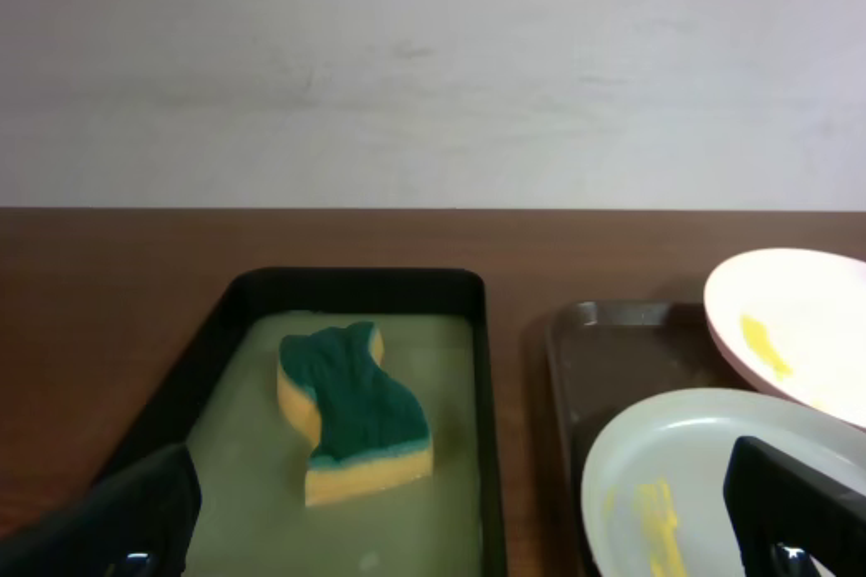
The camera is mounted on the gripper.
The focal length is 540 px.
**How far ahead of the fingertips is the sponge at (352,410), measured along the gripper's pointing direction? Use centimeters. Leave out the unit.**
16.5

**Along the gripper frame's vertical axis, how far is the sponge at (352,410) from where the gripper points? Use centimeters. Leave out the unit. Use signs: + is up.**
-12.3

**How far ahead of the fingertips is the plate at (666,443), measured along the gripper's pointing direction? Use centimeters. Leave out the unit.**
17.4

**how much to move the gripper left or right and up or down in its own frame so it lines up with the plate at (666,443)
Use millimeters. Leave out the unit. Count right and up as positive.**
(120, -156)

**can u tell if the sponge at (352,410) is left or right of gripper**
left

